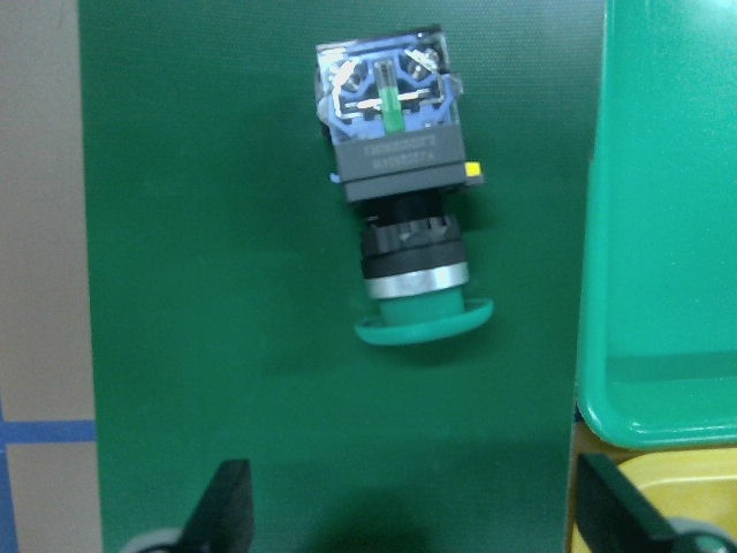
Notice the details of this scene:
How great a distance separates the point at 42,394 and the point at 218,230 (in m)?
0.138

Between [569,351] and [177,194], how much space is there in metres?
0.129

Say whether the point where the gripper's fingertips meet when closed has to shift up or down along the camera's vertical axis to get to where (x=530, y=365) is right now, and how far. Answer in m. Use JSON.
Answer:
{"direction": "up", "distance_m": 0.029}

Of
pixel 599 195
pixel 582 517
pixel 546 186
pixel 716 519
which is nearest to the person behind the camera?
pixel 582 517

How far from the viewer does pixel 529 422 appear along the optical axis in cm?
17.2

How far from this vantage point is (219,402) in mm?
163

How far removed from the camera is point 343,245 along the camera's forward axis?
0.525 ft

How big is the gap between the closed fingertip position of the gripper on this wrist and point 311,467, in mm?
32

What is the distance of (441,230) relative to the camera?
0.143 m

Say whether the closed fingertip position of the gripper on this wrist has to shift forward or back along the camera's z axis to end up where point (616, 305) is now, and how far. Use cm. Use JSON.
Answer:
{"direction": "forward", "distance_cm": 8.0}

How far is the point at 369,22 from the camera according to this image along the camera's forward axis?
0.153 meters

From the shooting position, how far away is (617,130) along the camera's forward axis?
9.03 inches

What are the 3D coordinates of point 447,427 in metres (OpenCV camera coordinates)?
(0.024, 0.048, 0.170)

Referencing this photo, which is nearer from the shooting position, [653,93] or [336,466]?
[336,466]

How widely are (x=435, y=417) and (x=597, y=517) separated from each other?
5.4cm

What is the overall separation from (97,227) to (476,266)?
112mm

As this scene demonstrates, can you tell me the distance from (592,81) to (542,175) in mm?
31

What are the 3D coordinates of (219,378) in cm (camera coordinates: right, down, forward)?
(-4.6, 3.1, 16.2)

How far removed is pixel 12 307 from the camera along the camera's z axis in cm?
22.5

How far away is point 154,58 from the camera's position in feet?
0.489

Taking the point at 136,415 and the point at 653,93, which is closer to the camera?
the point at 136,415

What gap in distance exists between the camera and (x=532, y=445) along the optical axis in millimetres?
173

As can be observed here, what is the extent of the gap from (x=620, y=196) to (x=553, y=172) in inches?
3.51

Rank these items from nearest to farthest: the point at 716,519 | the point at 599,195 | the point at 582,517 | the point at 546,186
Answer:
the point at 582,517
the point at 546,186
the point at 599,195
the point at 716,519

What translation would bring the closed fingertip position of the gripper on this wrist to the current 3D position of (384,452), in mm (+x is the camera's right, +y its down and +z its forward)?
(-8, -2, 10)

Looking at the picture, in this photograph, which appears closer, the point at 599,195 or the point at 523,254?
the point at 523,254

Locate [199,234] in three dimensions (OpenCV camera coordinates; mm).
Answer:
(-50, -12, 156)
